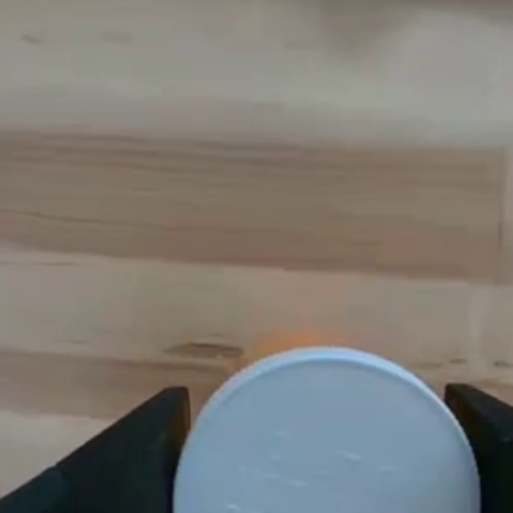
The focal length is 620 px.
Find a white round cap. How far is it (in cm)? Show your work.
Position in the image: (327, 487)
Opposite edges: (176, 496), (477, 496)
Span in pixels = 477 − 176 = 301 px
True span ≈ 4.3 cm
Distance = focal length × true span ÷ span in pixels = 620 × 4.3 ÷ 301 = 8.9 cm
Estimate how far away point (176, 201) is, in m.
0.168
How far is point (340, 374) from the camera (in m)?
0.087
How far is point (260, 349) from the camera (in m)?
0.168
